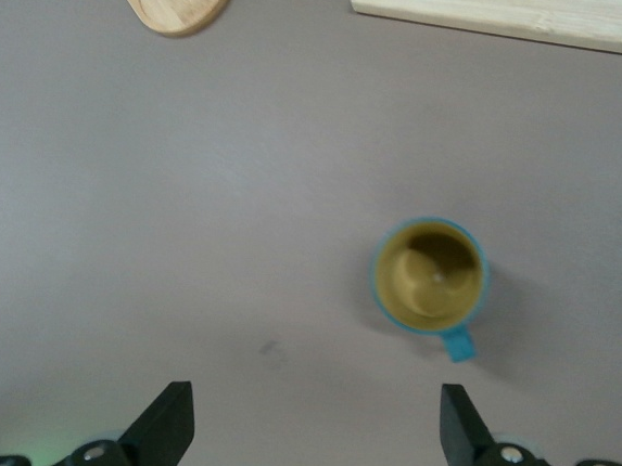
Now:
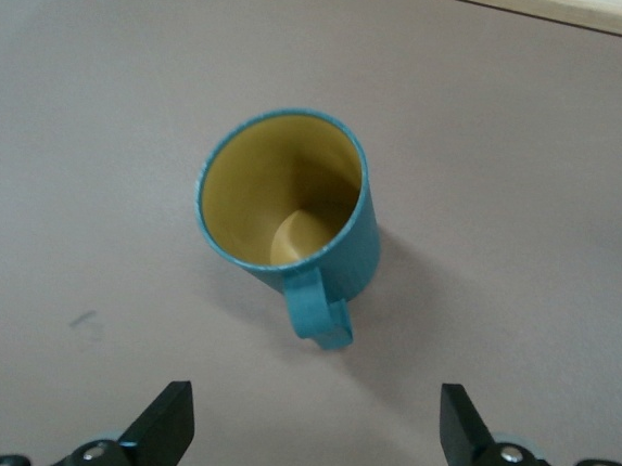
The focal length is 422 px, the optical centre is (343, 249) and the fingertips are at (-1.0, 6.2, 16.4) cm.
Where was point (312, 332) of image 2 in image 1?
[462, 360]
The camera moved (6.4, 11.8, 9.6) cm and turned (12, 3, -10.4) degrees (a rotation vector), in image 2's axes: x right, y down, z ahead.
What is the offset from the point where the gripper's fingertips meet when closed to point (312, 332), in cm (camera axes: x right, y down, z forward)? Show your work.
Same point in image 1: (462, 360)
Lens distortion: small
Without the rotation = (462, 360) rotated by (-12, -3, 10.4) degrees = (416, 479)
Parallax in y = 479 − 332 = 147 px
Pixels from centre = 479 − 249 = 230 px
Depth = (focal length × move down − pixels from centre × move ahead) / parallax = (422 × 11.8 − 230 × 9.6) / 147 = (4979.6 − 2208) / 147 = 2771.6 / 147 = 18.9 cm
Right of the camera = (x − centre x) × depth / focal length = (312 − 343) × 18.9 / 422 = -1.4 cm
Down from the camera = (y − centre y) × depth / focal length = (332 − 249) × 18.9 / 422 = 3.7 cm
Offset = (right, down, depth) − fingertips = (-1.4, 3.7, 18.9) − (-1.0, 6.2, 16.4) = (-0.4, -2.5, 2.5) cm
Is that point where the fingertips would close? no
